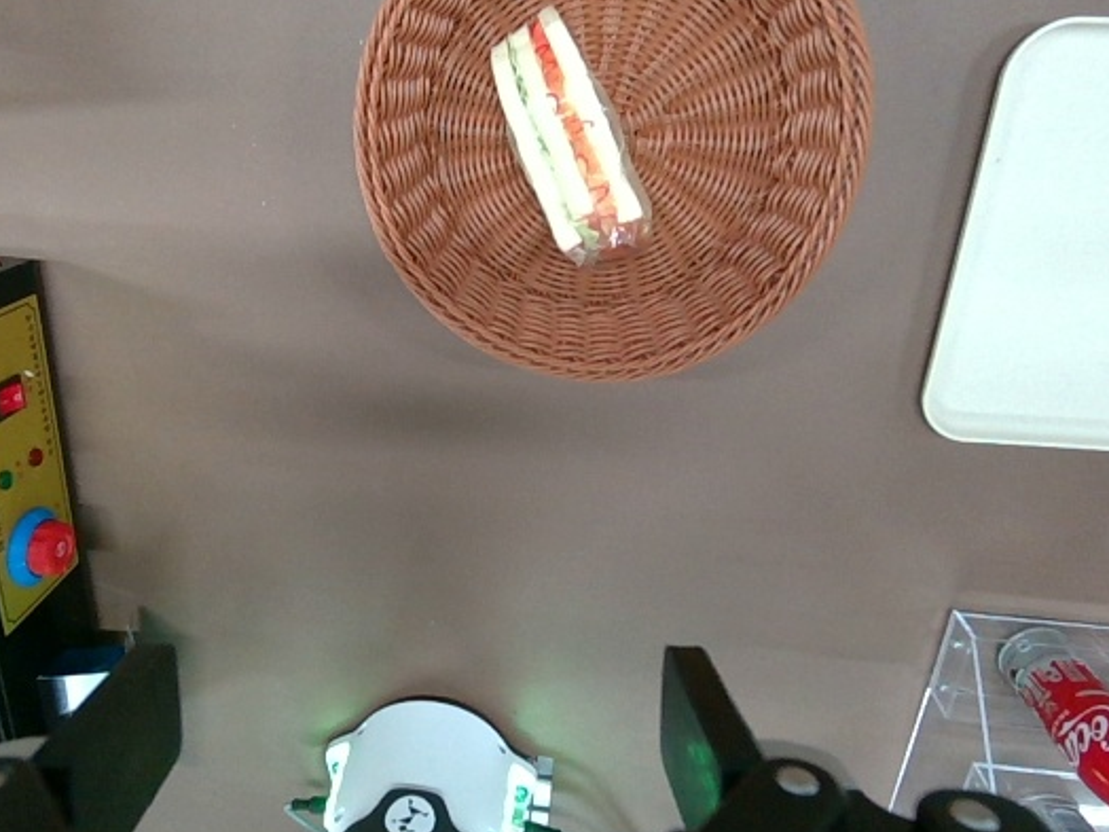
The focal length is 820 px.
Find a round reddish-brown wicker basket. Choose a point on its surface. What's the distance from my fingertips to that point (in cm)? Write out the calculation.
Where the fingertips would meet: pixel (427, 657), depth ~ 16.3 cm
Round reddish-brown wicker basket: pixel (737, 130), depth ~ 49.9 cm
Ahead = object depth - fingertip depth = 49.9 - 16.3 = 33.6 cm
Right of the fingertips ~ 16.4 cm
Down from the fingertips ~ -21.3 cm
Total distance = sqrt(ahead**2 + right**2 + down**2) = sqrt(33.6**2 + 16.4**2 + (-21.3)**2) = 43.0 cm
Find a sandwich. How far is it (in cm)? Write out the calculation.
Position in the image: (568, 134)
Edge pixels: (518, 153), (615, 117)
Apparent size = sqrt((615 - 518)**2 + (153 - 117)**2) = 103 px
Real size ~ 5.5 cm
Distance = focal length * real size / apparent size = 820 * 5.5 / 103 = 43.8 cm
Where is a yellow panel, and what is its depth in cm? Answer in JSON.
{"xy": [9, 490], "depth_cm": 58.3}
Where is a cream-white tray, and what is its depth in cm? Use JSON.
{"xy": [1076, 236], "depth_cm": 51.2}
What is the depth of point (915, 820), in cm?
9.9
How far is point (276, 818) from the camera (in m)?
0.795
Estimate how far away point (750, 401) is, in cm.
57.9
